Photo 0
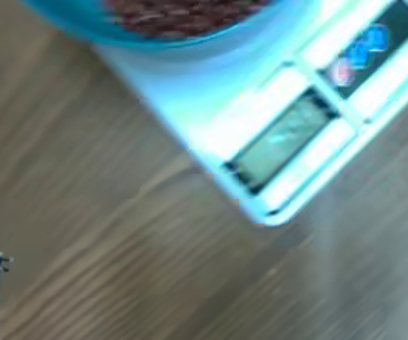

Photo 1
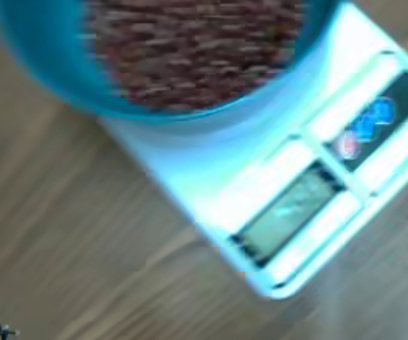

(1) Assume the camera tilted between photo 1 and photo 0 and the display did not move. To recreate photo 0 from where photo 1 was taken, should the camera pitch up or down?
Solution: Down
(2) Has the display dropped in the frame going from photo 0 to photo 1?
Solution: Yes
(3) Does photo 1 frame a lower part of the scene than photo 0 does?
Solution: No
